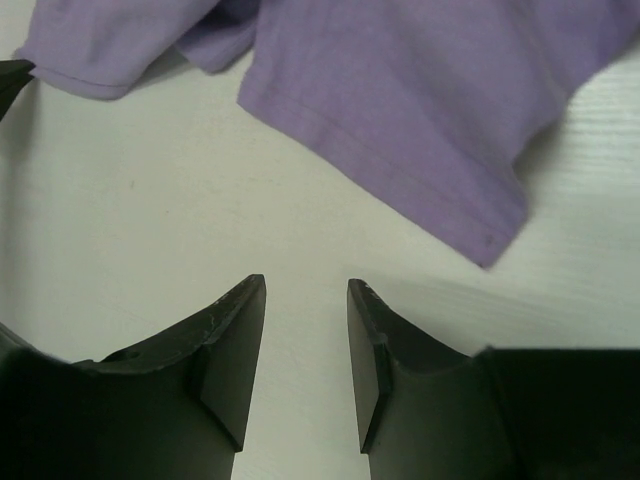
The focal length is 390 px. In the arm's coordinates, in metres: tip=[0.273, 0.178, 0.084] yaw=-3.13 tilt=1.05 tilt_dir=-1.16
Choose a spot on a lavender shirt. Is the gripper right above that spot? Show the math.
Lavender shirt: pixel (421, 95)
Where the gripper would land: (384, 281)
Offset right in the picture ≈ 0.022 m
Offset up in the picture ≈ 0.095 m
Picture right, in the arm's axes = (cos(yaw), sin(yaw)) = (cos(-3.13), sin(-3.13)) = (-1.000, -0.012)
Picture up, in the arm's axes = (-sin(yaw), cos(yaw)) = (0.012, -1.000)
Move = offset right · picture right + offset up · picture up = 0.022 · (-1.000, -0.012) + 0.095 · (0.012, -1.000) = (-0.021, -0.095) m
Goal = tip + move = (0.273, 0.178) + (-0.021, -0.095) = (0.252, 0.083) m
Distance to move = √((-0.021)² + (-0.095)²) = 0.097 m
Lined up (within 0.02 m)? 0.097 ≥ 0.02, so no
